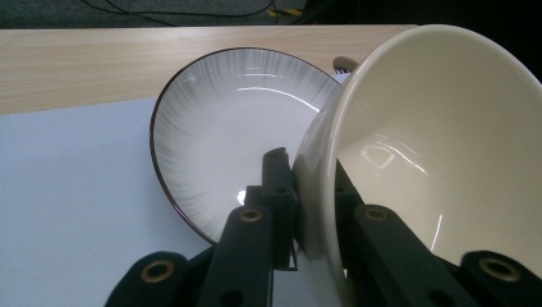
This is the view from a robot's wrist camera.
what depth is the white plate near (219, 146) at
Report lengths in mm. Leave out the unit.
210
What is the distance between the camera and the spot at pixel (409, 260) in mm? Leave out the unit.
52
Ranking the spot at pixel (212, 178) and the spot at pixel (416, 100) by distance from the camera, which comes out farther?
spot at pixel (212, 178)
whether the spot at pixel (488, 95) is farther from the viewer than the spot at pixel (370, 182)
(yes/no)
No
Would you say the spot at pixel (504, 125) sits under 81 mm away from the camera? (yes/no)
No
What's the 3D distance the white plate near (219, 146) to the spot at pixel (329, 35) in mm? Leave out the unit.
255
